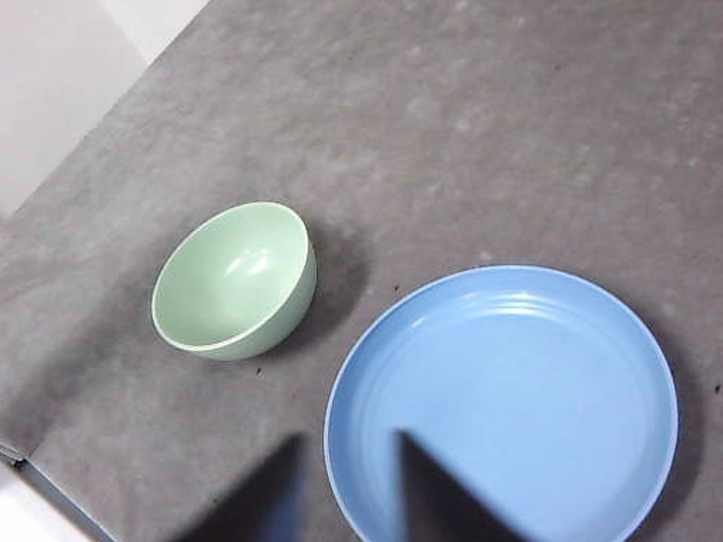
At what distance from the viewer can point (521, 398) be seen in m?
0.38

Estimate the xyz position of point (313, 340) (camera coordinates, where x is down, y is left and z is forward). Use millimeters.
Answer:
(52, 36, 475)

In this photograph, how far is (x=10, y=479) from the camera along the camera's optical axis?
0.51m

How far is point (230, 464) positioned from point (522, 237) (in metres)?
0.26

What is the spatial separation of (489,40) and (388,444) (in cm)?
39.3

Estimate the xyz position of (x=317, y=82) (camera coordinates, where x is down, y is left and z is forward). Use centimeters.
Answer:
(-19.6, 4.6, 67.7)

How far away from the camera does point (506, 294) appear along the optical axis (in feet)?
1.36

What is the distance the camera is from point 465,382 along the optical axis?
1.305 ft

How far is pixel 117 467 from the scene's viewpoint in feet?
1.56

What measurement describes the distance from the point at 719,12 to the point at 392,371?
0.38m

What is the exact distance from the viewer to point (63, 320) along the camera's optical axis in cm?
61.0

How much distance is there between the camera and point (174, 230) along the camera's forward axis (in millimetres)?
626

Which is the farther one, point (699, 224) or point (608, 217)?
point (608, 217)

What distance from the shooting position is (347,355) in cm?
45.3

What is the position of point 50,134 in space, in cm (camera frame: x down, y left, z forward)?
(-28.0, 63.9, 132.8)

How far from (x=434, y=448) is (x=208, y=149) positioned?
0.44 meters

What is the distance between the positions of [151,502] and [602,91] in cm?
45.2

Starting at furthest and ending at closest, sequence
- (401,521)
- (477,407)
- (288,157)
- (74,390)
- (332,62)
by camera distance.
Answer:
(332,62), (288,157), (74,390), (477,407), (401,521)

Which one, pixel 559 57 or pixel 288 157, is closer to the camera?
pixel 559 57

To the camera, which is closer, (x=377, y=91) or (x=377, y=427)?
(x=377, y=427)

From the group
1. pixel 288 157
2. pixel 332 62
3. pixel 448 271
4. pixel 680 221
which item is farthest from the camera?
pixel 332 62

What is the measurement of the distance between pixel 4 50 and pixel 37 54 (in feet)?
0.19

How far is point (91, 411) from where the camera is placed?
1.710ft
